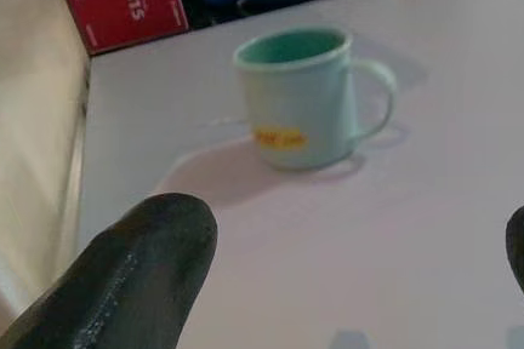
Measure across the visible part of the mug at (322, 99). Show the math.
True size: about 10.2 cm
Endpoints: (304, 29), (338, 160)
Size in the image = sqrt((338 - 304)^2 + (160 - 29)^2) = 135 px
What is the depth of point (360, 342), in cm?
21.4
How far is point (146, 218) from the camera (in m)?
0.080
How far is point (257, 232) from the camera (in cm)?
29.2
